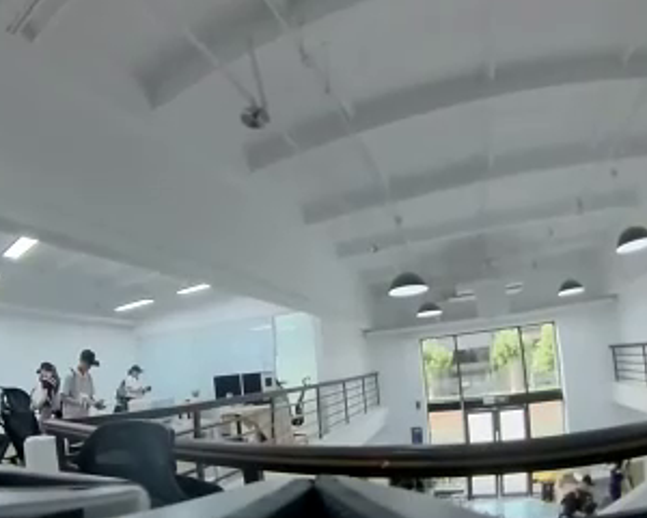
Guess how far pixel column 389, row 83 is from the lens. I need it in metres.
3.052

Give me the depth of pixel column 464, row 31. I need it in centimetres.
248.6

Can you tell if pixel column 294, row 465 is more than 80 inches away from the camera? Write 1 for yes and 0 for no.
0

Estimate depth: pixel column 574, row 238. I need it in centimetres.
539.6

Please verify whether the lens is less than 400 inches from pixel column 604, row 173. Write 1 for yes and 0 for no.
1

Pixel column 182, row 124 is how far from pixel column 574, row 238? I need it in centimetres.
658.1

